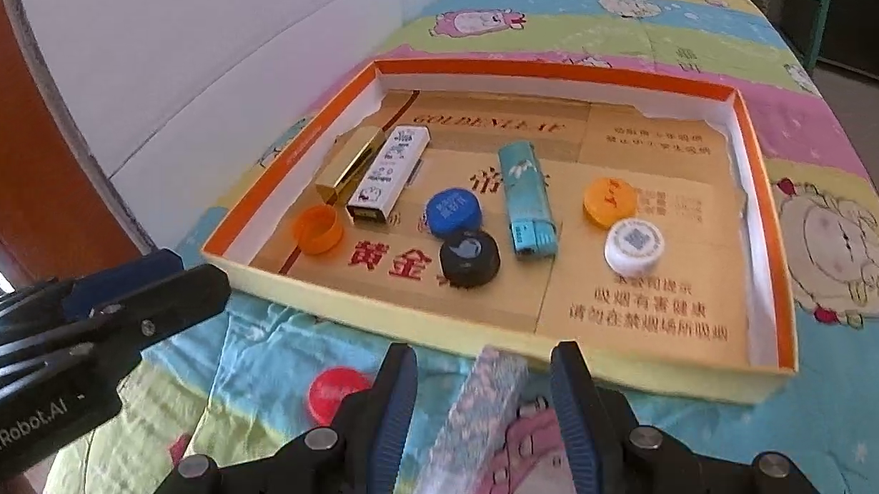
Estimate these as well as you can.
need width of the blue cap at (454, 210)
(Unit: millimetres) I'd say 30 millimetres.
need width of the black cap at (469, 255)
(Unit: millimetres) I'd say 29 millimetres.
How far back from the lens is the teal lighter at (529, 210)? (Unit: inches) It's about 9.1 inches away.
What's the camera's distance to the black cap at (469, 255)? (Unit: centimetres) About 21.7 centimetres.
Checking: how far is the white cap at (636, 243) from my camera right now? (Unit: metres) I'd say 0.208 metres.
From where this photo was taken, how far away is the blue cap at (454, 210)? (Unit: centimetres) Maybe 23.7 centimetres.
